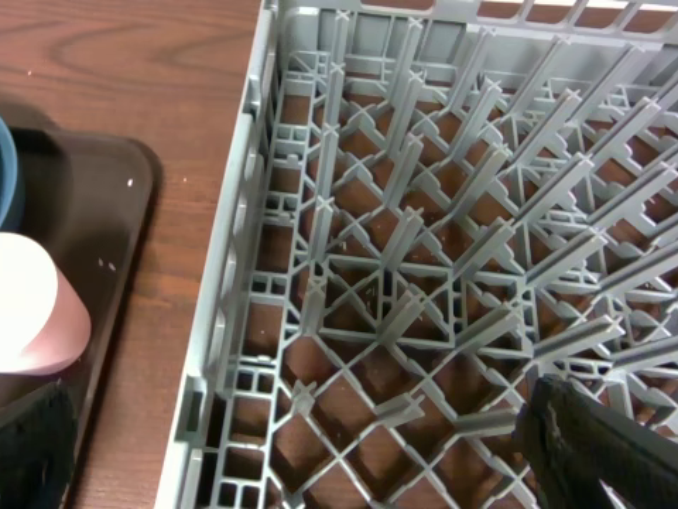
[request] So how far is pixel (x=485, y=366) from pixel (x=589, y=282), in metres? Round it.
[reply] 0.11
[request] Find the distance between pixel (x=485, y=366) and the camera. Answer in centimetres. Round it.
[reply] 31
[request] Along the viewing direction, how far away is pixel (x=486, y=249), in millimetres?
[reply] 298
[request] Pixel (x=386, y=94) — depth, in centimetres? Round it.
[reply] 40
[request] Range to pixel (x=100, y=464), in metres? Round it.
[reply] 0.27
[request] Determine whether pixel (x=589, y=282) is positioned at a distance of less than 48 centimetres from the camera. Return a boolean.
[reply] True
